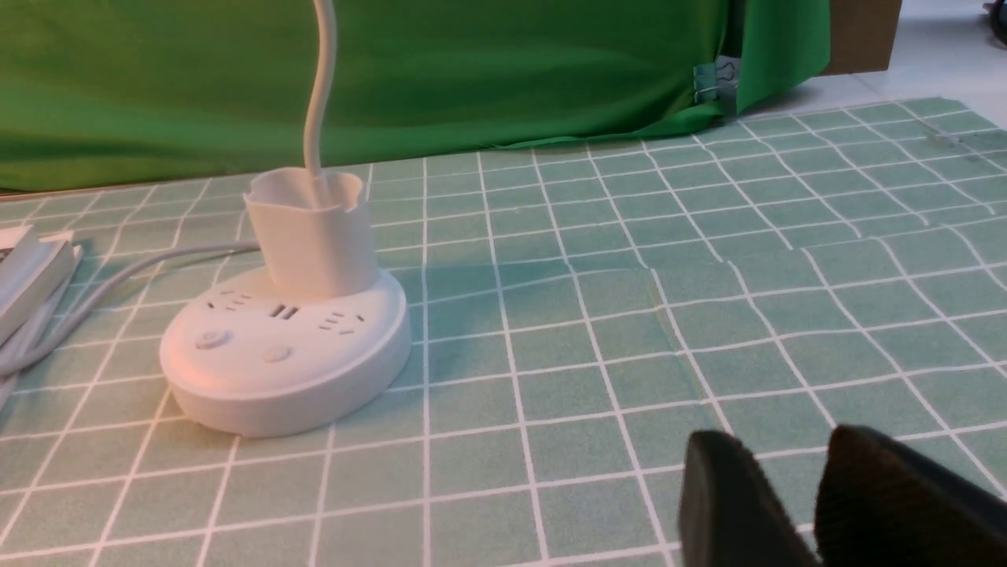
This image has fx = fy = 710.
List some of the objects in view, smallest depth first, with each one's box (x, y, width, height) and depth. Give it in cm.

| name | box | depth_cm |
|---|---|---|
| white round power strip | [160, 268, 251, 169] | 36.2 |
| green cloth | [0, 0, 828, 191] | 59.7 |
| brown cardboard box | [821, 0, 81, 75] | 71.5 |

